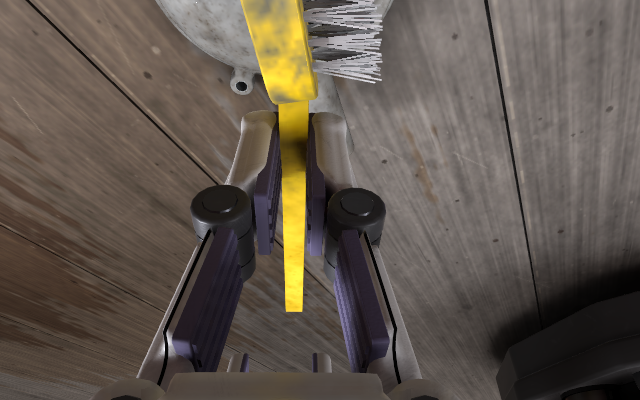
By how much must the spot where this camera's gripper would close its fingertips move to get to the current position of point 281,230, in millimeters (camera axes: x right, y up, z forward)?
(-29, -41, 265)

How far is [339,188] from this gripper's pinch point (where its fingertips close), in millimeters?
31

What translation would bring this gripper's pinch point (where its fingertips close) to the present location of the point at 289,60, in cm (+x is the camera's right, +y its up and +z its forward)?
(0.1, 2.5, -2.9)

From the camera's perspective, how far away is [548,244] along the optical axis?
42.7cm

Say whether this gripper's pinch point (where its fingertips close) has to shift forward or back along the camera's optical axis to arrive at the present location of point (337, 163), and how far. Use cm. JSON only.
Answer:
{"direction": "back", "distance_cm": 1.9}

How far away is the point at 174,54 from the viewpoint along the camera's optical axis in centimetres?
25.4

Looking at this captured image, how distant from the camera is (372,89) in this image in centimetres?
27.6

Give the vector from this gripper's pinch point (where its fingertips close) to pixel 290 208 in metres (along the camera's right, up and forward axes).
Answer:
(-0.003, -0.015, 0.027)

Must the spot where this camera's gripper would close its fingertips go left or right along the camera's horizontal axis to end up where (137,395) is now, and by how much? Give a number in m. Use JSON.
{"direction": "left", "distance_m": 0.021}

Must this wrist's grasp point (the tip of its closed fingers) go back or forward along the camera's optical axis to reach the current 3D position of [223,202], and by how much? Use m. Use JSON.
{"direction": "back", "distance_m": 0.035}

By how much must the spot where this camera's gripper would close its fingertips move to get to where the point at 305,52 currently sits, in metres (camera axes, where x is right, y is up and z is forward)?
(0.005, 0.026, -0.031)

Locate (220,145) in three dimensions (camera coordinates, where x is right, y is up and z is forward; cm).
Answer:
(-7.6, 4.2, 31.3)

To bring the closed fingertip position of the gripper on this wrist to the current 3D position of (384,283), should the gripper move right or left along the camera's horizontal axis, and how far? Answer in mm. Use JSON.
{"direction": "right", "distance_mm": 24}

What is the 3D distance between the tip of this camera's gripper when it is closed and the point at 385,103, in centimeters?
16.8

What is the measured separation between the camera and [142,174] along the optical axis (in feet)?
1.10

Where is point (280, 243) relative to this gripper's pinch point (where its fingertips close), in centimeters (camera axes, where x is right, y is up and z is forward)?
(-3.2, -5.6, 28.3)

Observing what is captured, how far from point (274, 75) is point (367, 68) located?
2.6 centimetres

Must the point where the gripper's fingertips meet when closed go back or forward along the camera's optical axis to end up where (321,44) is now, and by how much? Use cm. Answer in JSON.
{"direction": "back", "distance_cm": 2.8}

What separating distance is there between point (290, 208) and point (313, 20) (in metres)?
0.08
